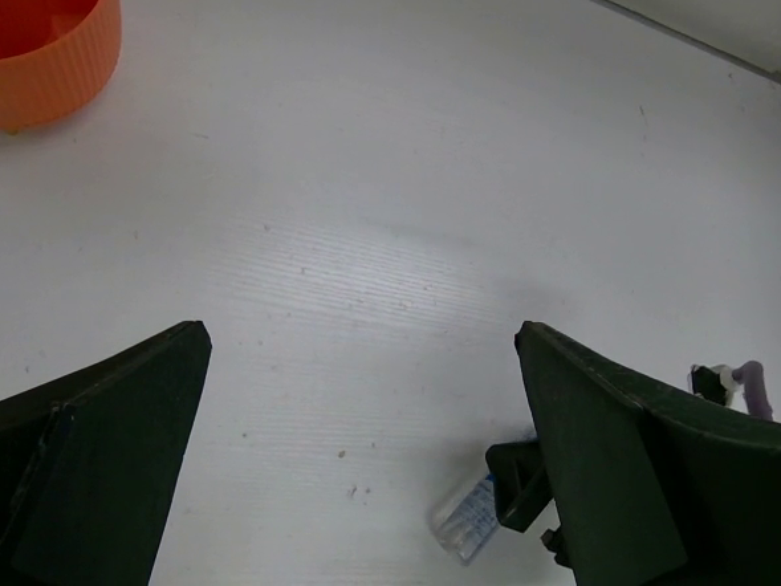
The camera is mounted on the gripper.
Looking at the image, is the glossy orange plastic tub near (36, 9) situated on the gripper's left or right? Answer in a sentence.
With the gripper as reference, the glossy orange plastic tub near (36, 9) sits to the left.

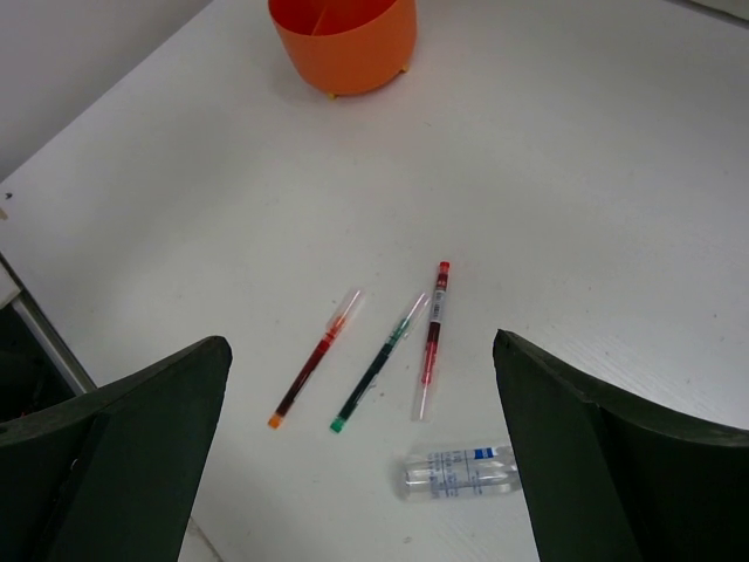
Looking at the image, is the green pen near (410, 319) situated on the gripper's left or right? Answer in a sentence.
With the gripper as reference, the green pen near (410, 319) sits to the right.

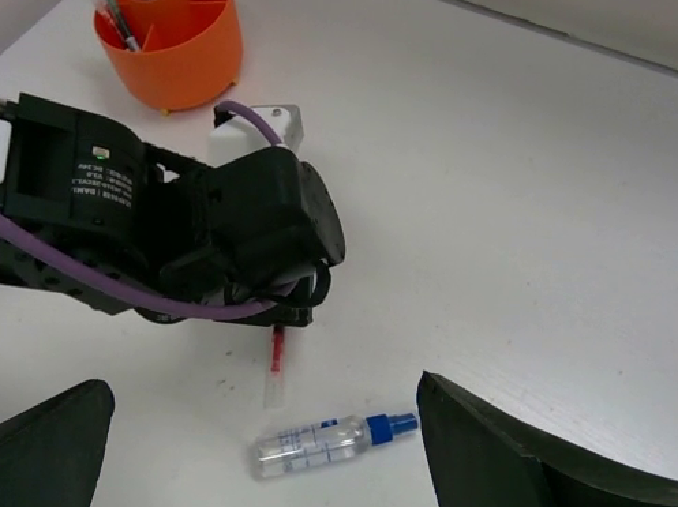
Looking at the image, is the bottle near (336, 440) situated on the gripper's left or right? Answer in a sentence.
With the gripper as reference, the bottle near (336, 440) sits to the right.

